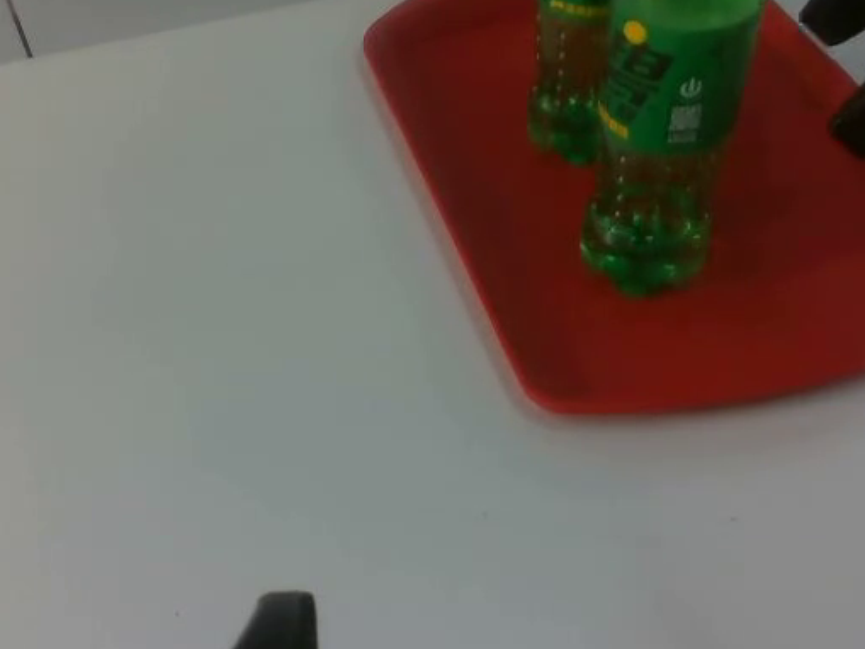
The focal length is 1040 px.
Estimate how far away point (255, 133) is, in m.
0.65
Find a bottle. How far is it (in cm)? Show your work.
Pixel: (685, 5)
Edge pixels: (600, 111), (732, 126)
Span in the image = √((732 - 600)² + (126 - 111)²) = 133 px
Real span ≈ 5.6 cm
Depth = focal length × real span / span in the image = 1040 × 5.6 / 133 = 43.8 cm
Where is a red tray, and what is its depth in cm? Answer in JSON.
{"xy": [775, 320], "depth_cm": 51.5}
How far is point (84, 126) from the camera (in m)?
0.67
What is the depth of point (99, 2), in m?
0.70
